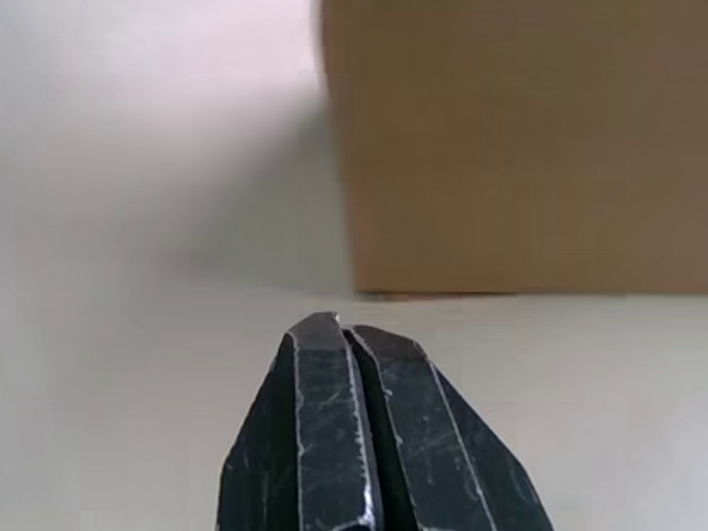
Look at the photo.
The depth at the spot at (313, 410) is 6.8 centimeters.
Of the spot at (369, 291) and the spot at (478, 478), the one farther from the camera is the spot at (369, 291).
The spot at (466, 495) has a depth from the camera of 6.1 centimeters.
The spot at (439, 292) and the spot at (377, 432) differ in depth, and the closer of them is the spot at (377, 432).
The distance between the camera and the spot at (423, 301) comes out to 17.1 centimeters.
The vector from the spot at (423, 301) to the spot at (439, 292) has a length of 0.4 centimeters.
The distance of the spot at (313, 410) from the spot at (377, 432) is about 0.7 centimeters.
